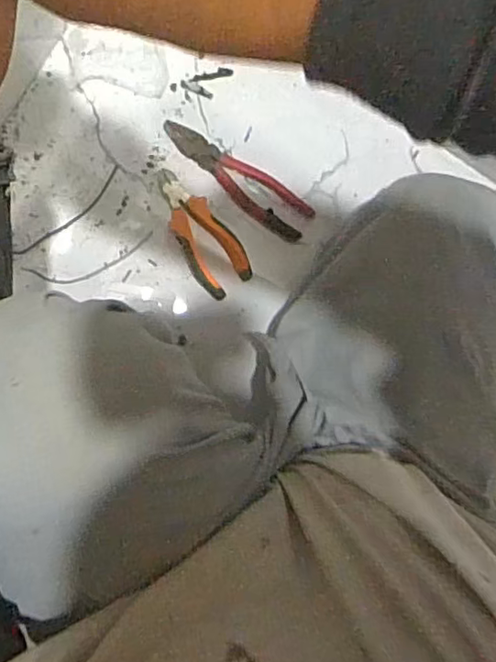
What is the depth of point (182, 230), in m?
0.650
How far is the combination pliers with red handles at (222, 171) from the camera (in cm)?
66.1
